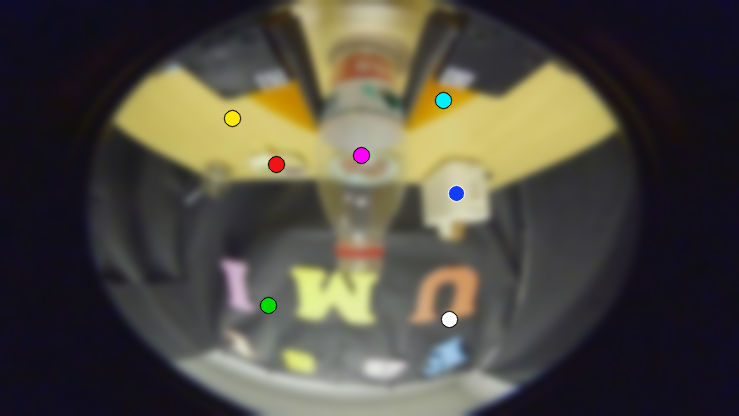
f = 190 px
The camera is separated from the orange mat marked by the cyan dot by 0.090 m.
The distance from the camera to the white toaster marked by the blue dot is 0.416 m.
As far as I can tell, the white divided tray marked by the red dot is 0.443 m from the camera.
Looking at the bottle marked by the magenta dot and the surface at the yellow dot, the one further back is the surface at the yellow dot.
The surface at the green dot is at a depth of 0.616 m.
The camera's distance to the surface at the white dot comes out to 0.612 m.
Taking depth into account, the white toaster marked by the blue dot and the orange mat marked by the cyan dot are 0.374 m apart.
